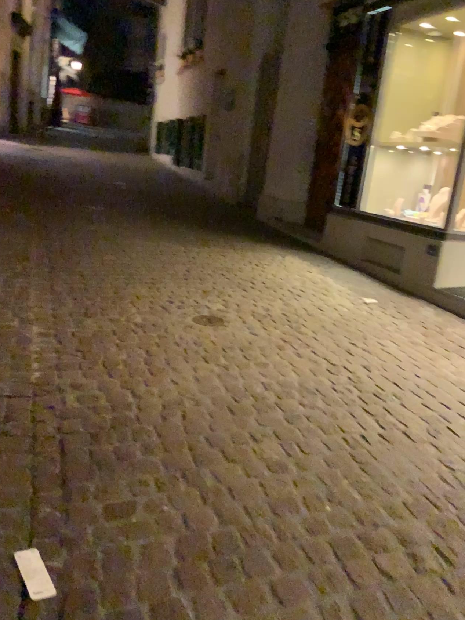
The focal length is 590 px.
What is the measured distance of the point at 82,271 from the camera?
167 inches

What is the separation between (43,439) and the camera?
7.15ft

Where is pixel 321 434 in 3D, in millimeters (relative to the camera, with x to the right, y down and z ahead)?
(365, 508, 2402)

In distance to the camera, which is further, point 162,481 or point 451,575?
point 162,481

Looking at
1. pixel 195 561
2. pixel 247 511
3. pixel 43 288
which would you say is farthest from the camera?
pixel 43 288

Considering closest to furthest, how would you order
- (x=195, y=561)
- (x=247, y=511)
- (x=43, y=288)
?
(x=195, y=561) < (x=247, y=511) < (x=43, y=288)

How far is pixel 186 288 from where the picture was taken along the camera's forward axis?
4133 millimetres

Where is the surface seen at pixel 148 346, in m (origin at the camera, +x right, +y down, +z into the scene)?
(-0.44, 0.19, 3.08)

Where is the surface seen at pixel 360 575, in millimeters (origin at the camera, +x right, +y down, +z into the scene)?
(362, 750, 1673)

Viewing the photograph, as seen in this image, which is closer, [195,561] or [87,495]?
[195,561]

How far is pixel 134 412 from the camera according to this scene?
2430 mm

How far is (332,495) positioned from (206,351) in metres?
1.26

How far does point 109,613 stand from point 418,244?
3.73 meters

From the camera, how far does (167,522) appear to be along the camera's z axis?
1823 millimetres

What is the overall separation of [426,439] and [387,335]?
1272 millimetres

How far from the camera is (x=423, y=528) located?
1.88 metres

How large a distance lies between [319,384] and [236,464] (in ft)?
2.77

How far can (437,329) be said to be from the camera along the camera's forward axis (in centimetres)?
383

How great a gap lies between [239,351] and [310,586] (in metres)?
1.63

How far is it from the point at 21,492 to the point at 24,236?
11.5 feet

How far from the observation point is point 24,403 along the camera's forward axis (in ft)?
7.86

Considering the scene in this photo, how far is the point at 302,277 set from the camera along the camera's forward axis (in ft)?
15.6
